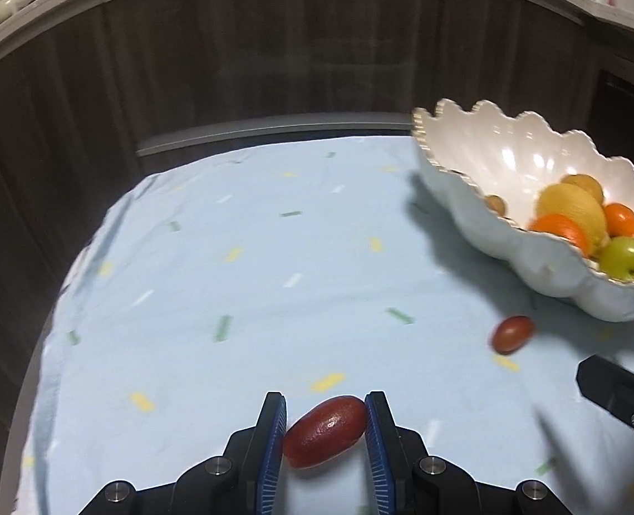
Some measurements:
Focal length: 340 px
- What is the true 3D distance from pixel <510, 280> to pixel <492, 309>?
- That's roughly 1.4 in.
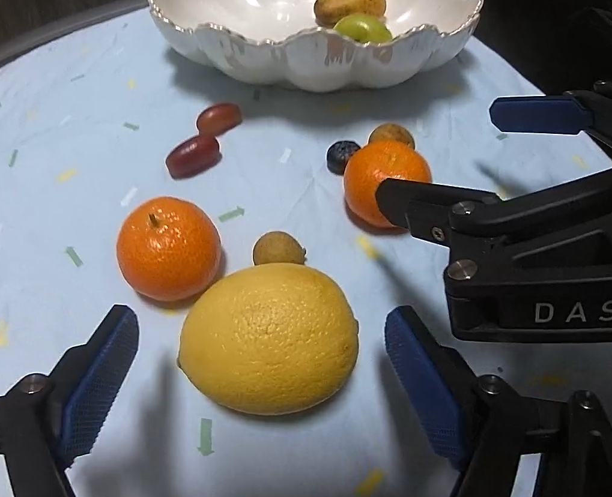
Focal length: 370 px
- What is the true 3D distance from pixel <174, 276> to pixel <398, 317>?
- That's roughly 3.5 in.
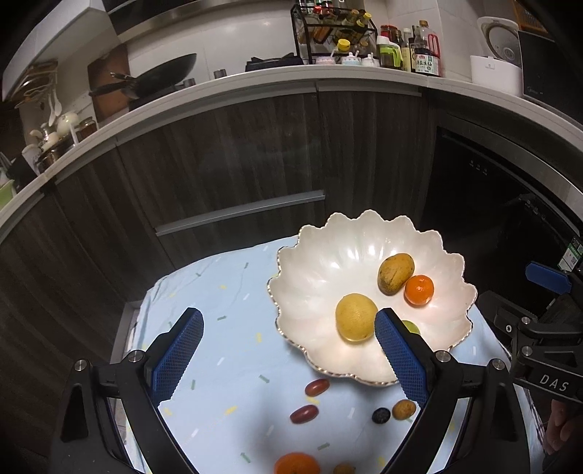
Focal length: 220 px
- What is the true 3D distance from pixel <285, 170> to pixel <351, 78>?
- That's roughly 13.4 in.
